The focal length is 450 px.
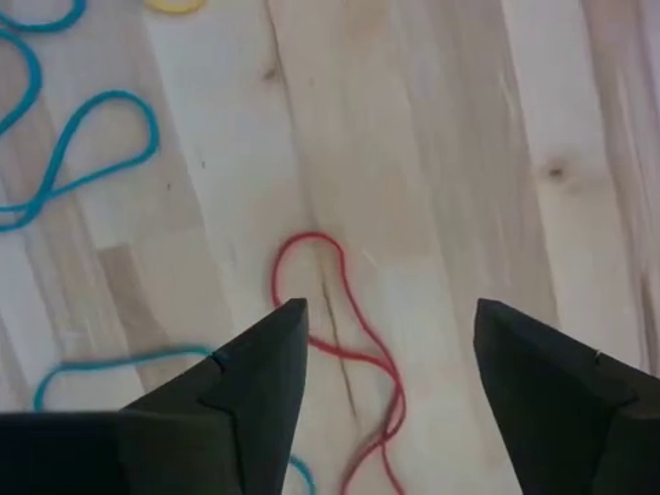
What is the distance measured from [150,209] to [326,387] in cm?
10.3

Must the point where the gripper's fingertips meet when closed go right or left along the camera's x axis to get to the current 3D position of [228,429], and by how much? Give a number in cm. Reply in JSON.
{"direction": "left", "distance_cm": 3.0}

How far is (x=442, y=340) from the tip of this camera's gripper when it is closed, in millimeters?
90

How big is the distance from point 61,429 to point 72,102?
176 mm

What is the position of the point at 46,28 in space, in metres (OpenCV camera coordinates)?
(-0.107, -0.083, 0.174)

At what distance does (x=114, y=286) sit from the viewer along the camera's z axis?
0.19m

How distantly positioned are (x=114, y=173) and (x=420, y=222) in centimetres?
12.3

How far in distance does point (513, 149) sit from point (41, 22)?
0.19 metres

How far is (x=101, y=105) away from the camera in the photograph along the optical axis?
177mm

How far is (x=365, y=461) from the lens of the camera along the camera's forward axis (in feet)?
0.65

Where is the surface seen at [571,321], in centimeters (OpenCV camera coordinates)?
(10.6, 3.2, 18.8)

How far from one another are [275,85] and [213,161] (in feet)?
0.13

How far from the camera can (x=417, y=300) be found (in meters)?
0.19

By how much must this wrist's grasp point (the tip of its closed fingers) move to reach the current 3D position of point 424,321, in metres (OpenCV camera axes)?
(0.023, 0.013, 0.080)

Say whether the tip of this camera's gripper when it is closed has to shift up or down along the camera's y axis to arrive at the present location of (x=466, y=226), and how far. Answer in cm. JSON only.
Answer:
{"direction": "up", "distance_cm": 2.7}

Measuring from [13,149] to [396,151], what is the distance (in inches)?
5.90

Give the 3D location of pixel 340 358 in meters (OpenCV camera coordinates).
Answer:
(0.005, 0.047, 0.191)

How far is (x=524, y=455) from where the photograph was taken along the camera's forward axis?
0.264 ft

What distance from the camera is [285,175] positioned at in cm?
18.0

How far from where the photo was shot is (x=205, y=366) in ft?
0.23

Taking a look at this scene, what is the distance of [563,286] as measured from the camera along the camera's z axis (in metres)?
0.19

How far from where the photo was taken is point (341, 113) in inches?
6.95
